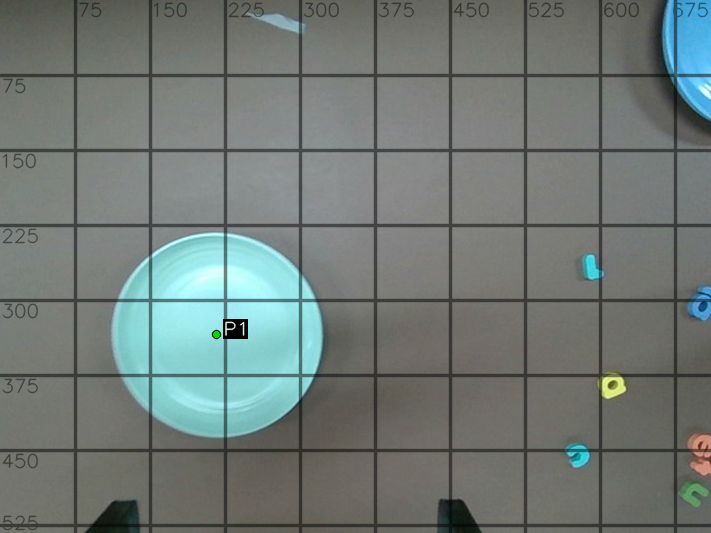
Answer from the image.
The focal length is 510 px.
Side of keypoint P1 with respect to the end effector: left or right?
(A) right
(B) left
(B) left
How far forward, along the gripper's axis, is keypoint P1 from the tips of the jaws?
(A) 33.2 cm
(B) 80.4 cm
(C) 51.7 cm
(A) 33.2 cm
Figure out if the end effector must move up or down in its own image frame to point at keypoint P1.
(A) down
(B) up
(B) up
